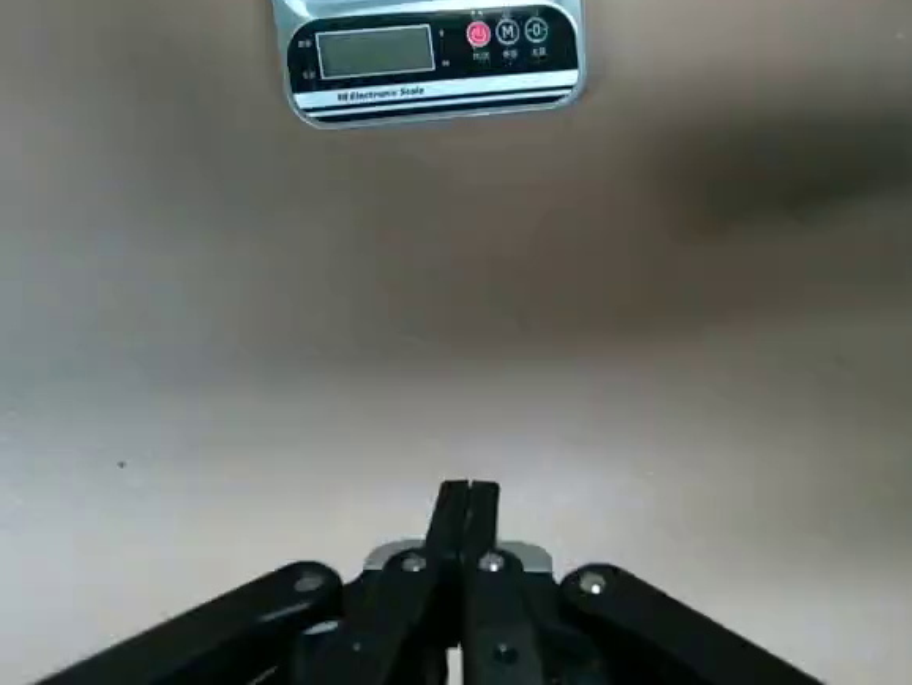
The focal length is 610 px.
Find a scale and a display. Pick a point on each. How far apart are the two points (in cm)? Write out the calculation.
Scale: at (409, 22), depth ≈ 29.3 cm
Display: at (387, 49), depth ≈ 29.3 cm
Offset across the image ≈ 1.7 cm
Depth offset = 29.3 - 29.3 = 0.0 cm
Total distance = √(offset across the image² + depth offset²) = √(1.7² + 0.0²) = 1.7 cm
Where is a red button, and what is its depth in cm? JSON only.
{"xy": [478, 33], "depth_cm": 29.7}
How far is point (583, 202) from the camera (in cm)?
33.2
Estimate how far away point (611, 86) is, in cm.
32.8
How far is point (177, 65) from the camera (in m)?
0.298
